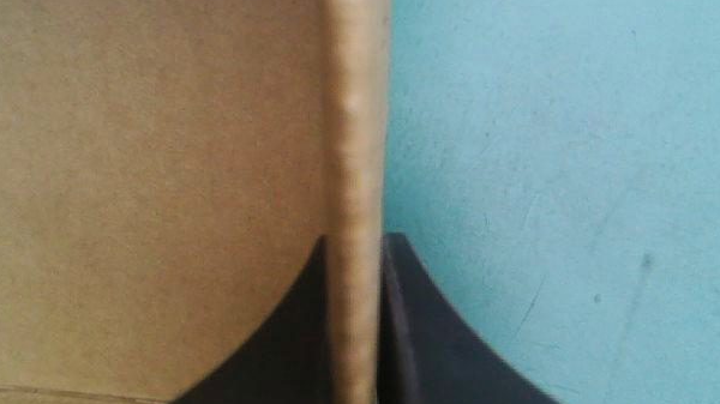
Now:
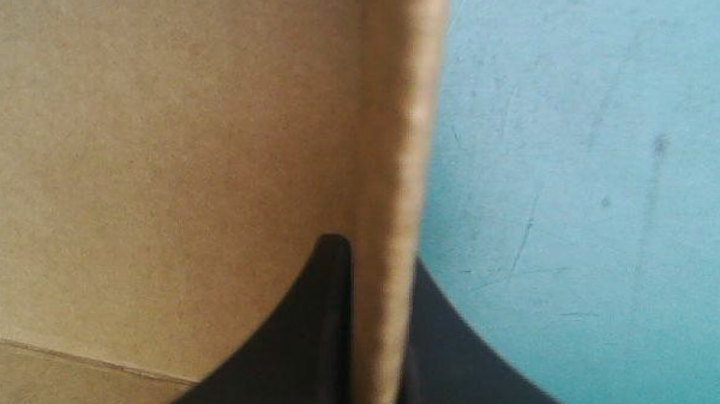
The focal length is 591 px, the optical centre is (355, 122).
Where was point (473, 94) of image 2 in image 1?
[503, 191]
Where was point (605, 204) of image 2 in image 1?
[596, 300]
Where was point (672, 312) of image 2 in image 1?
[641, 403]
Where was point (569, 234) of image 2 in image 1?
[563, 318]
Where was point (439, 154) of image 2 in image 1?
[469, 232]
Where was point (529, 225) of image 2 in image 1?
[532, 304]
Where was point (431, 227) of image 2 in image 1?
[453, 288]
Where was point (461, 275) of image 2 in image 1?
hidden
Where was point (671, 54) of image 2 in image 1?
[666, 191]
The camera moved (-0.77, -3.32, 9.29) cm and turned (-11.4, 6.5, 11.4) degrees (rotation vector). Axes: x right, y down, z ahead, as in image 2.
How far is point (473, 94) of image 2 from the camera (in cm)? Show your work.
Match in image 1: (503, 191)
Lens distortion: small
Corrected for the turn = (503, 191) rotated by (11.4, -6.5, -11.4) degrees = (433, 50)
Shift in y = 50 - 94 = -44 px
Pixels from centre = 50 - 122 = -72 px
Depth = (focal length * move down - pixels from centre * move ahead) / shift = (591 * (-3.32) - (-72) * 9.29) / (-44) = (-1962.12 - (-668.88)) / (-44) = -1293.24 / (-44) = 29.4 cm
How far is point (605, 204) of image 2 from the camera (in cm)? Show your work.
Match in image 1: (596, 300)
Lens distortion: small
Corrected for the turn = (596, 300) rotated by (11.4, -6.5, -11.4) degrees = (532, 133)
Shift in x = 532 - 605 = -73 px
Pixels from centre = 532 - 355 = 177 px
Depth = (focal length * move right - pixels from centre * move ahead) / shift = (591 * (-0.77) - 177 * 9.29) / (-73) = (-455.07 - 1644.33) / (-73) = -2099.4 / (-73) = 28.8 cm
